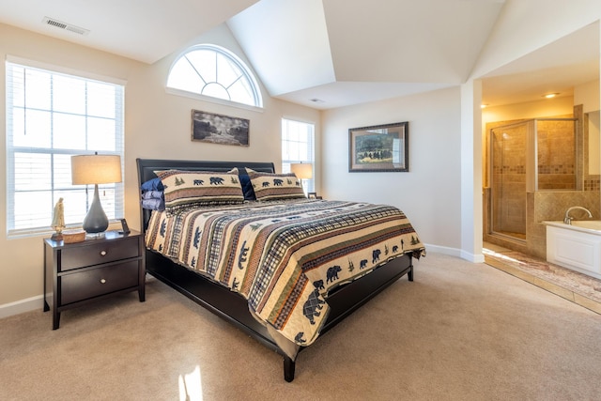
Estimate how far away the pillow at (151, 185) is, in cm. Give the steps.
Endpoints: (140, 187), (163, 187)
Physical size ≈ 23.3 cm
Size in the image = 163 − 140 = 23 px
Focal length ≈ 290 px
Distance = focal length × physical size ÷ size in the image = 290 × 23.3 ÷ 23 = 293.8 cm
